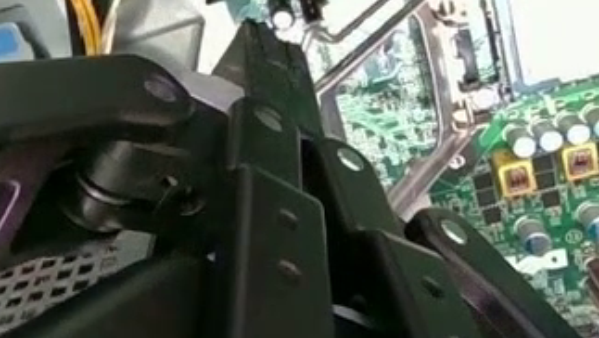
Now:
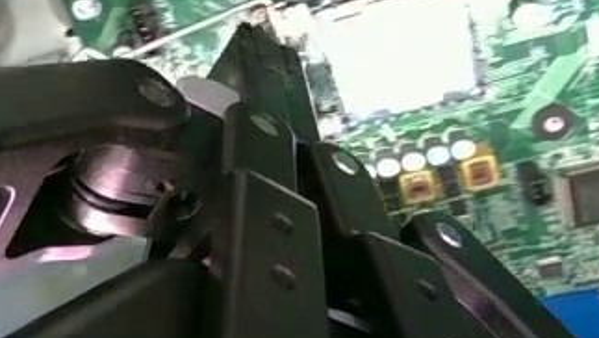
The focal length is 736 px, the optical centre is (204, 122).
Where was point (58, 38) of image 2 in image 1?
[197, 5]
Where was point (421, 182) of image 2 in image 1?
[585, 156]
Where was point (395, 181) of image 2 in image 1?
[556, 155]
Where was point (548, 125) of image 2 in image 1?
out of view
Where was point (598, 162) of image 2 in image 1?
out of view
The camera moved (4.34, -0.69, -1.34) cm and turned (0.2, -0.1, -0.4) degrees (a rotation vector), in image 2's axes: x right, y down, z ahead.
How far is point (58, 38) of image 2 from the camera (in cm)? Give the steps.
Same point in image 1: (197, 5)
Lens distortion: small
With the camera's turn undone = (197, 5) rotated by (-0.2, 0.1, 0.4) degrees = (199, 8)
Disparity in x = 199 − 58 = 141 px
Pixels from centre = 199 − 204 = -5 px
Depth = (focal length × move right − pixels from centre × move ahead) / disparity = (736 × 4.34 − (-5) × (-1.34)) / 141 = (3194.24 − 6.7) / 141 = 3187.54 / 141 = 22.6 cm
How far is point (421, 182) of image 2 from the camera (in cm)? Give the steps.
Same point in image 1: (585, 156)
Lens distortion: small
With the camera's turn undone = (585, 156) rotated by (-0.2, 0.1, 0.4) degrees = (586, 161)
Disparity in x = 586 − 421 = 165 px
Pixels from centre = 586 − 204 = 382 px
Depth = (focal length × move right − pixels from centre × move ahead) / disparity = (736 × 4.34 − 382 × (-1.34)) / 165 = (3194.24 − (-511.88)) / 165 = 3706.12 / 165 = 22.5 cm
